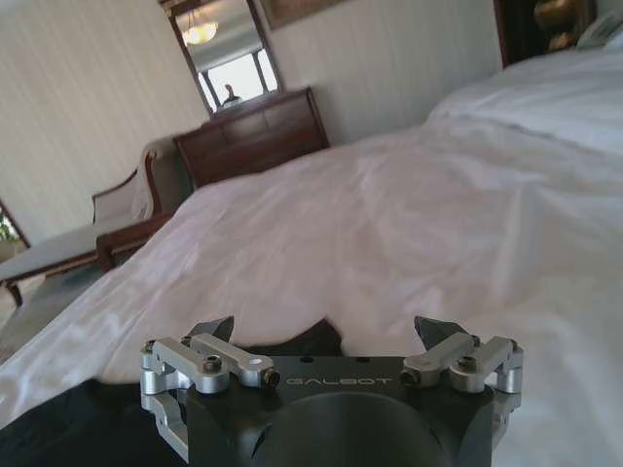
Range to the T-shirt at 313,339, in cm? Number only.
42.1
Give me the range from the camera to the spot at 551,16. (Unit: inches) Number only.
74.6
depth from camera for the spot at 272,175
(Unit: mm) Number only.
1339
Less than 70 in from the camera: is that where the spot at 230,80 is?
No
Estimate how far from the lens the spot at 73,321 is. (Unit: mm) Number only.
720
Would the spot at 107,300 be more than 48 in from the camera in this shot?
No
